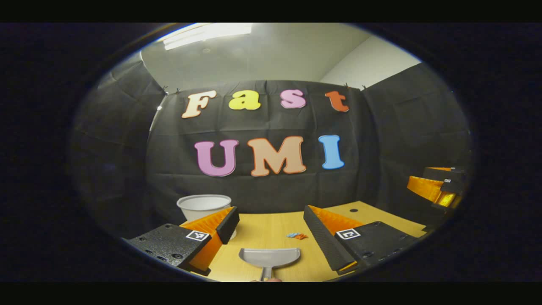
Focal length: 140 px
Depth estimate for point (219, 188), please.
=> 69 cm
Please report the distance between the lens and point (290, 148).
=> 73 cm
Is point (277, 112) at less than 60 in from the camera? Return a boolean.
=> true
